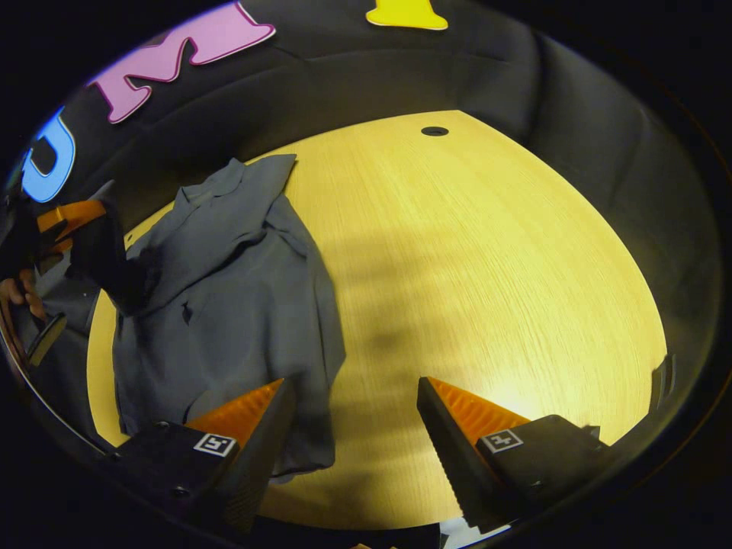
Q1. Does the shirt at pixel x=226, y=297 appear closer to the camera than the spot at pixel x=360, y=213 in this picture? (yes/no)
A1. Yes.

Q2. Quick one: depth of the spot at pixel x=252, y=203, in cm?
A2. 34.1 cm.

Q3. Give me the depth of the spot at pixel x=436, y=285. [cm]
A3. 23.0 cm.

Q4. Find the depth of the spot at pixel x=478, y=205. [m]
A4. 0.274 m.

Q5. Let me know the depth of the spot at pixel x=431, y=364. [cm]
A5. 19.1 cm.

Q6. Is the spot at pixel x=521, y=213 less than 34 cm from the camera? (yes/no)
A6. Yes.

